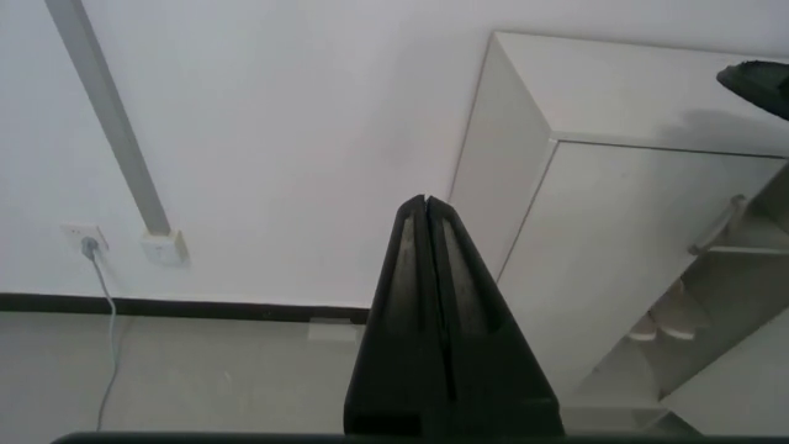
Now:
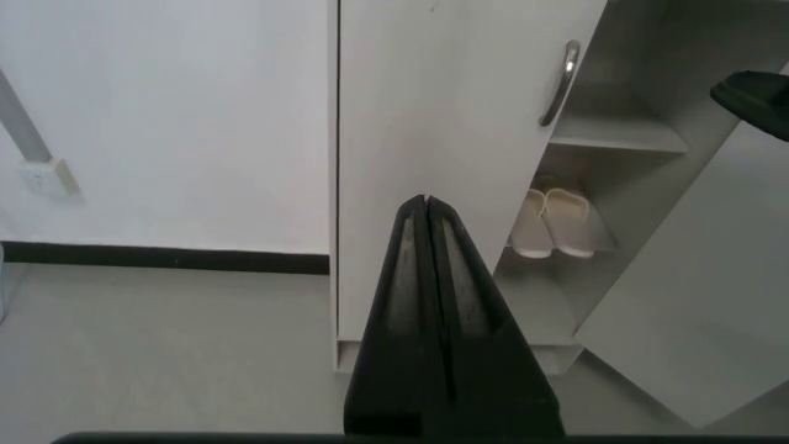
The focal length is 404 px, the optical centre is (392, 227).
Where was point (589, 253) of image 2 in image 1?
[692, 335]
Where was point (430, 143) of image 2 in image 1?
[595, 273]
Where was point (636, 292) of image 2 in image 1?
[737, 374]
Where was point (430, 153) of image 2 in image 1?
[592, 280]
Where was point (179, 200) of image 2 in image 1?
[283, 265]
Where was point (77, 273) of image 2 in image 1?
[175, 326]
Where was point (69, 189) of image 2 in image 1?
[184, 256]
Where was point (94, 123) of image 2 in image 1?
[219, 203]
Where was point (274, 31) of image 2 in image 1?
[407, 130]
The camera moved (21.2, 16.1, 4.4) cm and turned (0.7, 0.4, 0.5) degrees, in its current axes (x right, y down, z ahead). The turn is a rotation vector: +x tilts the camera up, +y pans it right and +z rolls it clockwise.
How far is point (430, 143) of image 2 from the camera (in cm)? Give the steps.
Same point in image 1: (595, 273)
Lens distortion: small
Corrected for the turn = (595, 273) rotated by (-0.7, -0.4, -0.5) degrees = (592, 276)
Disparity in x = 592 - 430 = 162 px
Pixels from centre = 592 - 392 = 200 px
Depth = (focal length * move right - pixels from centre * move ahead) / disparity = (404 * 21.2 - 200 * 4.4) / 162 = (8564.8 - 880) / 162 = 7684.8 / 162 = 47.4 cm
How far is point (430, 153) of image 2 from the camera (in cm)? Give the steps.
Same point in image 1: (592, 280)
Lens distortion: small
Corrected for the turn = (592, 280) rotated by (-0.7, -0.4, -0.5) degrees = (589, 283)
Disparity in x = 589 - 430 = 159 px
Pixels from centre = 589 - 392 = 197 px
Depth = (focal length * move right - pixels from centre * move ahead) / disparity = (404 * 21.2 - 197 * 4.4) / 159 = (8564.8 - 866.8) / 159 = 7698 / 159 = 48.4 cm
